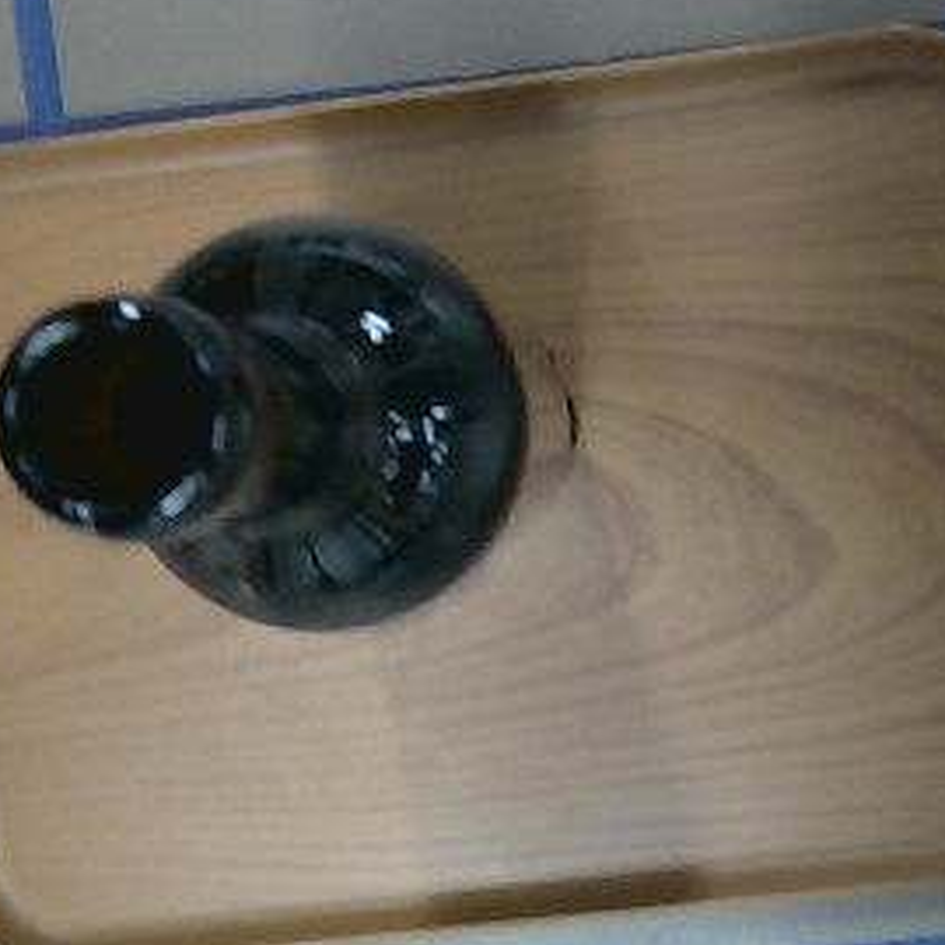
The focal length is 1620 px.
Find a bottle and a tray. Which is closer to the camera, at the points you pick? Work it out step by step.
Bottle: at (316, 425), depth ≈ 22.4 cm
Tray: at (750, 663), depth ≈ 43.9 cm
Depths: 22.4 < 43.9
Answer: bottle
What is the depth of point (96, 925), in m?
0.46
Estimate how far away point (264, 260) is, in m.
0.27
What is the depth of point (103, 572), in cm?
44.2
